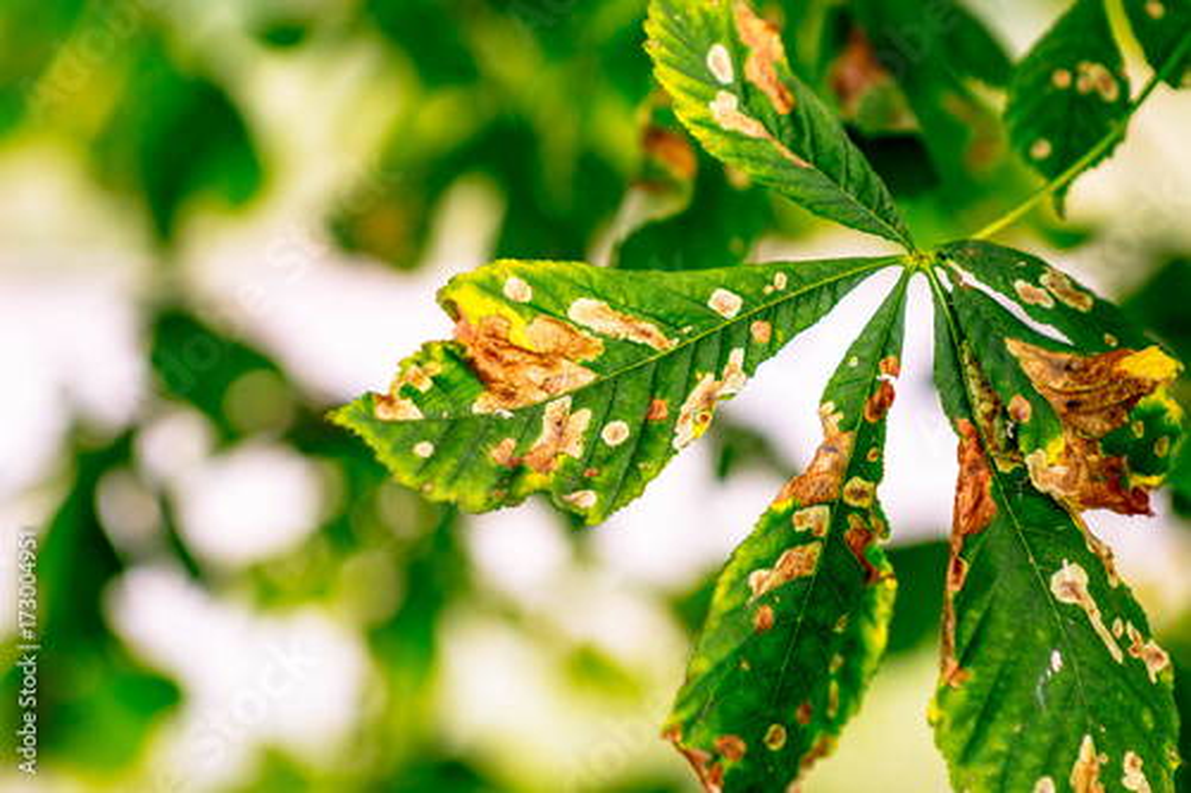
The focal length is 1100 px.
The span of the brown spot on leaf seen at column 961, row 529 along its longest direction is 6 centimetres.
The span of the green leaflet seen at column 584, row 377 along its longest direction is 13 centimetres.
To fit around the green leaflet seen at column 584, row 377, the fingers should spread 6 centimetres.
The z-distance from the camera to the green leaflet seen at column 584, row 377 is 26 centimetres.
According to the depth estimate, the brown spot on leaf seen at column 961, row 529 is 26 centimetres from the camera.
